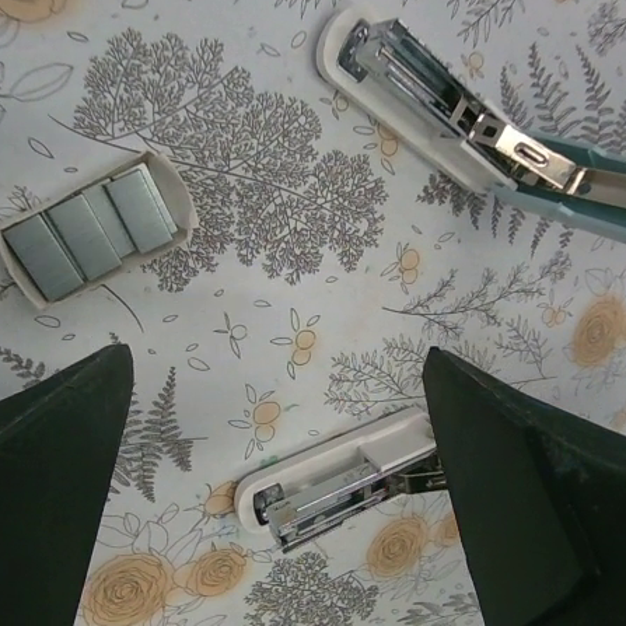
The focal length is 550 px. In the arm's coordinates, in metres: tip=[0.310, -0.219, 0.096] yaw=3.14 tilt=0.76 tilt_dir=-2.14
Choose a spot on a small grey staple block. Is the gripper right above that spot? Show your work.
Small grey staple block: pixel (74, 220)
Spot straight below the gripper: (193, 298)
Offset right in the image ~ -0.042 m
Offset up in the image ~ 0.034 m
Image right, in the arm's axes = (cos(yaw), sin(yaw)) = (cos(3.14), sin(3.14)) = (-1.000, 0.002)
Image up, in the arm's axes = (-sin(yaw), cos(yaw)) = (-0.002, -1.000)
Move = offset right * image right + offset up * image up = -0.042 * (-1.000, 0.002) + 0.034 * (-0.002, -1.000) = (0.042, -0.034) m
Goal = tip + move = (0.310, -0.219) + (0.042, -0.034) = (0.352, -0.253) m
Length of the move = sqrt(0.042**2 + (-0.034)**2) = 0.054 m
Lined up (within 0.02 m)? 0.054 >= 0.02, so no
